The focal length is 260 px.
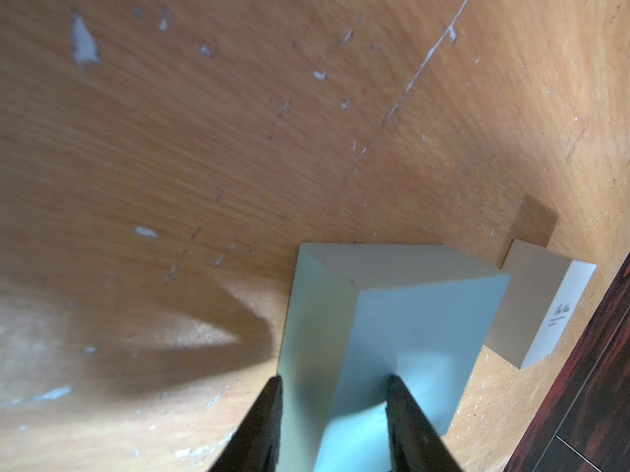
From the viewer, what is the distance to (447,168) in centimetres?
12.6

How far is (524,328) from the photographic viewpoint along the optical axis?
18.2 cm

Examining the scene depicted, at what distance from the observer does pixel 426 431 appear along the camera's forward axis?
0.231ft

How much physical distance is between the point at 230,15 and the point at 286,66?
1.7 cm

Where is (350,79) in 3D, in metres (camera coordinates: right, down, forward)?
(0.012, -0.048, 0.085)

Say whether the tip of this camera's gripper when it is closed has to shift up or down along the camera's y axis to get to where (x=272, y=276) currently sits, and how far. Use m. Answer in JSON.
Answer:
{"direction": "up", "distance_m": 0.037}

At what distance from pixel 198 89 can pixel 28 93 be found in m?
0.031

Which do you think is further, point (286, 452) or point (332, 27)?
point (286, 452)

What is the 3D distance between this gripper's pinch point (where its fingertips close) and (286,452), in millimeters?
28

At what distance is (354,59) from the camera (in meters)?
0.084

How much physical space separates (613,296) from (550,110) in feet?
1.903

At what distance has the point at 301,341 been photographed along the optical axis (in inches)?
3.68

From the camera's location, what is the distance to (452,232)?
0.146 meters

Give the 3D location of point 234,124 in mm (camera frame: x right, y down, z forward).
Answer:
(-22, -29, 73)

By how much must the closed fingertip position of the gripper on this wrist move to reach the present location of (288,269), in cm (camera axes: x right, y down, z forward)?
(-1.3, -3.9, 0.2)

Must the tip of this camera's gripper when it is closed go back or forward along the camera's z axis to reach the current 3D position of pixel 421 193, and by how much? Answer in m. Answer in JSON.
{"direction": "forward", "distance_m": 0.026}

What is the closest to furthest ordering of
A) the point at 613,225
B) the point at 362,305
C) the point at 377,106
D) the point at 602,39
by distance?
the point at 362,305, the point at 377,106, the point at 602,39, the point at 613,225

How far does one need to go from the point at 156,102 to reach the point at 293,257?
0.058 m

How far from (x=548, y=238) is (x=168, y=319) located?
0.293 meters

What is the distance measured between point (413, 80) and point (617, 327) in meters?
0.695

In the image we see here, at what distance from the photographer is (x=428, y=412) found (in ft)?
0.363

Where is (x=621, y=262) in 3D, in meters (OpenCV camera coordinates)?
(0.561, 0.046, 0.464)

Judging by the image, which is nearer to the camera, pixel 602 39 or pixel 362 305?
pixel 362 305

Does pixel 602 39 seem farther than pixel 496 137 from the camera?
Yes

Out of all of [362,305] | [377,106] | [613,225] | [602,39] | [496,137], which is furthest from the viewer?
[613,225]

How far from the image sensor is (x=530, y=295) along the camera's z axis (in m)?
0.180

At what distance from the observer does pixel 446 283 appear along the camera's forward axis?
91 mm
